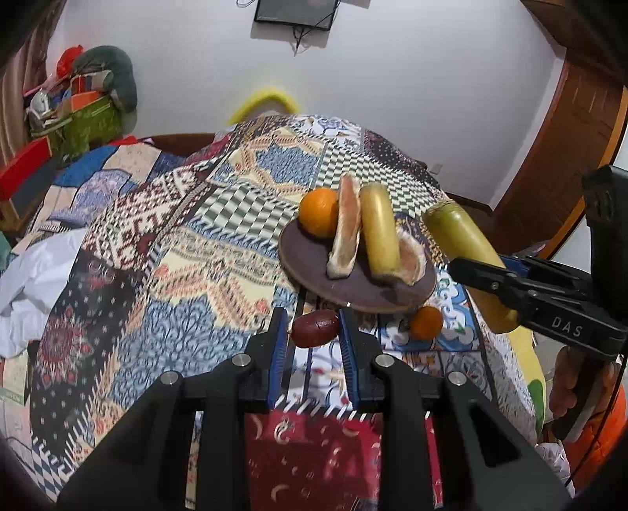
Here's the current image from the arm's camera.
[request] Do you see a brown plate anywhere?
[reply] yes
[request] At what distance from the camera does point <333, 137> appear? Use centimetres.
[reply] approx. 53.1cm
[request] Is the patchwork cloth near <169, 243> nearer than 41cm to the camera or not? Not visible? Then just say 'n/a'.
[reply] yes
